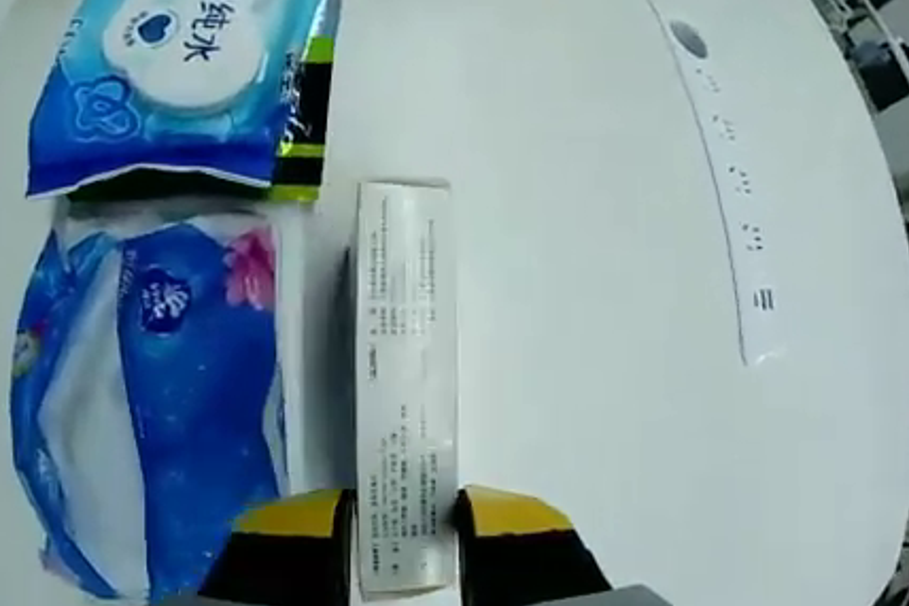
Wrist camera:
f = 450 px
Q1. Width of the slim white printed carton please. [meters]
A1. roughly 0.027 m

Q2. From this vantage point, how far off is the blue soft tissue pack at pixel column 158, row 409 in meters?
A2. roughly 0.102 m

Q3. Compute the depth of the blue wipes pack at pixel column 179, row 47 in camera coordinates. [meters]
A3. roughly 0.140 m

